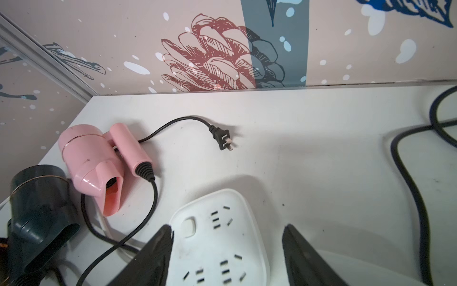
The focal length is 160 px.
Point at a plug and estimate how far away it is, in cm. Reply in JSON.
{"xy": [221, 135], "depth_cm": 22.8}
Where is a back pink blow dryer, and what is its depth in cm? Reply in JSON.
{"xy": [91, 159], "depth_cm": 23.5}
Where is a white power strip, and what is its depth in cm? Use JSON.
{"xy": [218, 252], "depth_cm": 15.5}
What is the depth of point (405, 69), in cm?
21.7
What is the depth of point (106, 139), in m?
0.292
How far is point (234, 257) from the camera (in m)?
0.148
